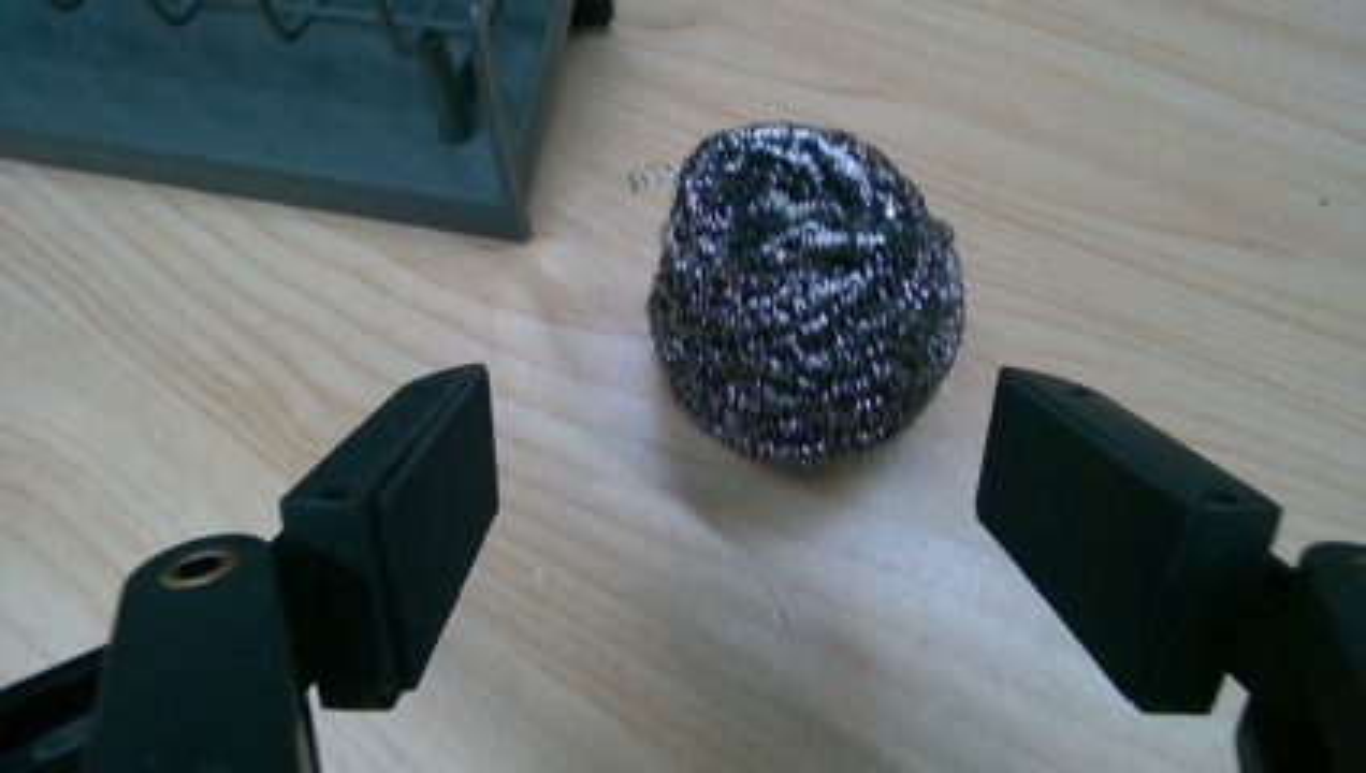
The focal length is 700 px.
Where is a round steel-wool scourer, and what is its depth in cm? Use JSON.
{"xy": [803, 310], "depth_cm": 11.4}
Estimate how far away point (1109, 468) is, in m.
0.08
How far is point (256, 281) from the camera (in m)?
0.17
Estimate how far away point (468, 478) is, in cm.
8.9
